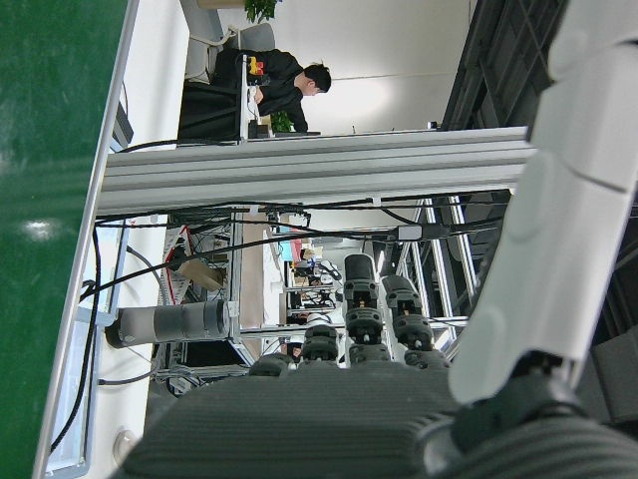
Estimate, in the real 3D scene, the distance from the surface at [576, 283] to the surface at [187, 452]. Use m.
around 0.067 m
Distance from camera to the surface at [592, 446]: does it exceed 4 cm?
yes
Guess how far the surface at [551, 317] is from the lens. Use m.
around 0.066 m
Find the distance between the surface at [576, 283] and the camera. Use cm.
around 6.6 cm
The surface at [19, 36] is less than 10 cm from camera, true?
no
